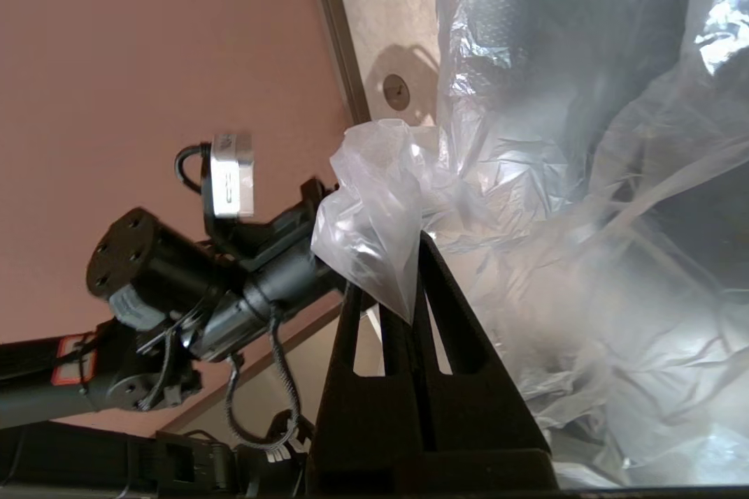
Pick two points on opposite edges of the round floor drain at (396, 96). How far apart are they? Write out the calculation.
Physical size ~ 5.6 cm
Endpoints: (391, 74), (400, 109)
Apparent size = sqrt((400 - 391)**2 + (109 - 74)**2) = 36 px
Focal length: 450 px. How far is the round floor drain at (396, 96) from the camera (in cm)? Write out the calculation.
Depth = focal length * physical size / apparent size = 450 * 5.6 / 36 = 70.0 cm
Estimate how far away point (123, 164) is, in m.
0.601
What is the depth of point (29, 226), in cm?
56.2
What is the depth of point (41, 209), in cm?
56.4
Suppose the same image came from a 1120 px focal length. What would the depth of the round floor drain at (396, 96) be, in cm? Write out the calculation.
Depth = focal length * physical size / apparent size = 1120 * 5.6 / 36 = 174.2 cm
